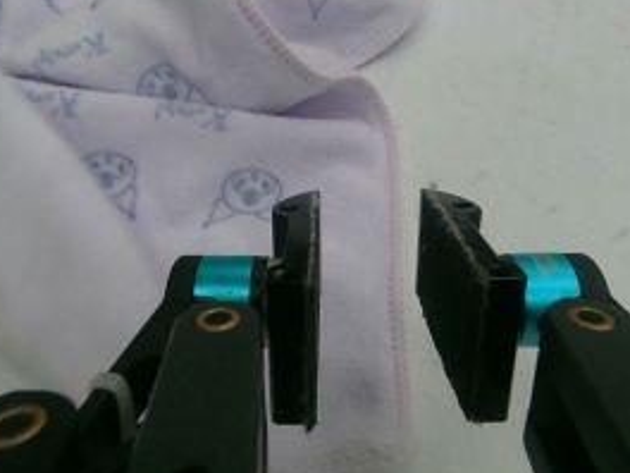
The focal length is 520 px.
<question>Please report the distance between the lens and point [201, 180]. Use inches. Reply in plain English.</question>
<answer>Along the camera's viewing axis, point [201, 180] is 7 in out.</answer>
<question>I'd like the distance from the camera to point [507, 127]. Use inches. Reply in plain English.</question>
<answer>From the lens, point [507, 127] is about 8 in away.</answer>
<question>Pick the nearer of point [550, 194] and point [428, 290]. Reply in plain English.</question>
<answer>In the depth comparison of point [550, 194] and point [428, 290], the closer one is point [428, 290].</answer>
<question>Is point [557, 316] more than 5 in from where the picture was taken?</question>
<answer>no</answer>
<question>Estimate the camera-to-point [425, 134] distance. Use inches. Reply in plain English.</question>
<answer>Point [425, 134] is at a depth of 8 in.</answer>
